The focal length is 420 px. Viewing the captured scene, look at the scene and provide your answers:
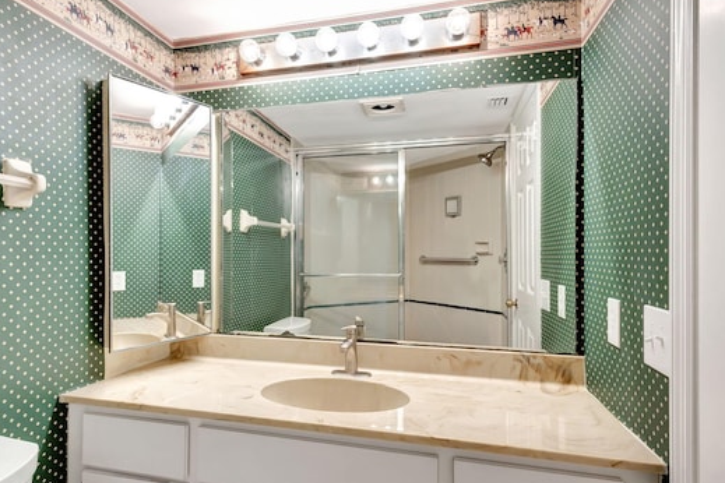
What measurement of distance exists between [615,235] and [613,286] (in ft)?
0.48

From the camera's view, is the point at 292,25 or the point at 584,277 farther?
the point at 292,25

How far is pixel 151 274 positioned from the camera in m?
1.55

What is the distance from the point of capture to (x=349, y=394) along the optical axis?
1.50 m

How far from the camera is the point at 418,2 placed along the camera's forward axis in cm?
160

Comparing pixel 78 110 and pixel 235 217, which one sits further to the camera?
pixel 235 217

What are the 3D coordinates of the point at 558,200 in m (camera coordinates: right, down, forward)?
(0.66, -0.14, 1.49)

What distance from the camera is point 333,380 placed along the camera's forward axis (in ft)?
5.01

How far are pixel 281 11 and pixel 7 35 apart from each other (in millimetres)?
906

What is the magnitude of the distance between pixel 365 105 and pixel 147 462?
1457mm

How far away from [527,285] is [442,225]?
0.37 m

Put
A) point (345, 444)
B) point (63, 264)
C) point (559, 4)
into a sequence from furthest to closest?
point (559, 4), point (63, 264), point (345, 444)

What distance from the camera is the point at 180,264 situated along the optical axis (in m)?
1.66

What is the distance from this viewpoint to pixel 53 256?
4.12ft

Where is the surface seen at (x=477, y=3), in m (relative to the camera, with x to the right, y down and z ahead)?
(0.41, -0.87, 1.58)

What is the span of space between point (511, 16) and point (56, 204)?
5.53ft

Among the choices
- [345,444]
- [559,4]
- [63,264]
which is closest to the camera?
[345,444]

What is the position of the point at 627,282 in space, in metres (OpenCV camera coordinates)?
(0.68, 0.11, 1.13)

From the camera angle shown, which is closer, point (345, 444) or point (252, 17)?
point (345, 444)

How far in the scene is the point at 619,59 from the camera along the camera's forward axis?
1188mm

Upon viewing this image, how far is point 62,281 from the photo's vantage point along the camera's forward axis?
1.28 metres

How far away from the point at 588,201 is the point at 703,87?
59 cm

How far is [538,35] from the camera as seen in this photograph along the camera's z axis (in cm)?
154
